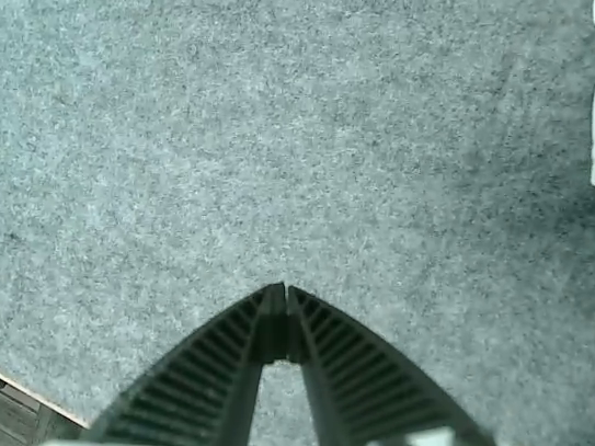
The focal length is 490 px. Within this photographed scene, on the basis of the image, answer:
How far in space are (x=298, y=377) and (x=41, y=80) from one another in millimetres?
212

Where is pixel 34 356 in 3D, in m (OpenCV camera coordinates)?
(-0.146, 0.074, 0.283)

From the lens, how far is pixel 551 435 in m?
0.21

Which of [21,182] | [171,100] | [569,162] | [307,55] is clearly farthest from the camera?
[21,182]

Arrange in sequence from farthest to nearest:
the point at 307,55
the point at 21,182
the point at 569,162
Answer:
the point at 21,182
the point at 307,55
the point at 569,162

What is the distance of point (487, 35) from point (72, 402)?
0.28 m

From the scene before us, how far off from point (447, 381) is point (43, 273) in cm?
22.0

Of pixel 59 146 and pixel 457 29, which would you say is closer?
pixel 457 29

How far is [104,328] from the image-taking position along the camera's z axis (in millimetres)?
271

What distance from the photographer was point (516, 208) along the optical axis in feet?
0.69

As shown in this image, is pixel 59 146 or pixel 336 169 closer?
pixel 336 169

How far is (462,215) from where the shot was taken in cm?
21.7

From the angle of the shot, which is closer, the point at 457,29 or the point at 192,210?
the point at 457,29

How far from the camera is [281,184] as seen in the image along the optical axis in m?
0.24

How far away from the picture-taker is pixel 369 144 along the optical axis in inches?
8.94

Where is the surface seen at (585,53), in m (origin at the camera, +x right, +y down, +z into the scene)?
(0.119, -0.070, 0.201)

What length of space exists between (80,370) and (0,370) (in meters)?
0.05

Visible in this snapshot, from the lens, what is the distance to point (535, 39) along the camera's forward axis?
0.21 meters

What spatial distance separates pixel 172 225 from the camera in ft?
0.84

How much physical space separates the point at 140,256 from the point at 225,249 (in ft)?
0.16

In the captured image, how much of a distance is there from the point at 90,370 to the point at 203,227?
103mm

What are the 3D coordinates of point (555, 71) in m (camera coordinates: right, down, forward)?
(0.108, -0.064, 0.204)

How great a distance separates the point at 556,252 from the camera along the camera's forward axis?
0.21 metres
